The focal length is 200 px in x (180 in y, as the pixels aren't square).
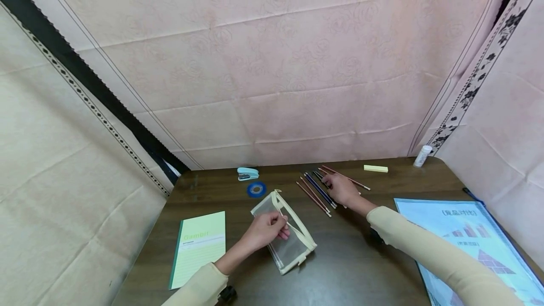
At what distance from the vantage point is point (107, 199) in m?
0.55

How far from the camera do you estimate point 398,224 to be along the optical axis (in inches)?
17.55

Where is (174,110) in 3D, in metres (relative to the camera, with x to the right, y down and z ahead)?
(-0.282, -0.134, 0.571)

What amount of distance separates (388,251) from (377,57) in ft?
1.73

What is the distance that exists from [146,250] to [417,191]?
852 mm

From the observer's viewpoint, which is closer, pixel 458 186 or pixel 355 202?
pixel 355 202

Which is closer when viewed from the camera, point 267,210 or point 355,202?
point 355,202

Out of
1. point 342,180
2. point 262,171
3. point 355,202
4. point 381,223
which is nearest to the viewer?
point 381,223

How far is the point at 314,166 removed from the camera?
780mm

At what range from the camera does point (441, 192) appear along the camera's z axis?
63.1 centimetres

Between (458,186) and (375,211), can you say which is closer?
(375,211)

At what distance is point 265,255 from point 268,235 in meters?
0.14

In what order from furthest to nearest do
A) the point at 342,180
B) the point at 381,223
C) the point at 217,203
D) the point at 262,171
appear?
the point at 262,171
the point at 217,203
the point at 342,180
the point at 381,223

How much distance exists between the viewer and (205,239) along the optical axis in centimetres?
59.9

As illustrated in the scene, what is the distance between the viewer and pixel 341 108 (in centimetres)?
56.8

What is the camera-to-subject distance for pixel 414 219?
1.849ft

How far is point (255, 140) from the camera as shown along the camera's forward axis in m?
0.68

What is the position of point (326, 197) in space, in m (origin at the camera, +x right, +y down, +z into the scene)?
(0.171, 0.160, 0.656)

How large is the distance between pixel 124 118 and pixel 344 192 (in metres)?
0.68

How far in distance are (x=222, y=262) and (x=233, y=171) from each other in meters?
0.44

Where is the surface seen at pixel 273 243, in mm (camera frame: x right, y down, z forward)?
(0, 269, 539)

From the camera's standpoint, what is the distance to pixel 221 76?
1.618 feet

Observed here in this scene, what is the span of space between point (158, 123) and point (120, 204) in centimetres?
28.3
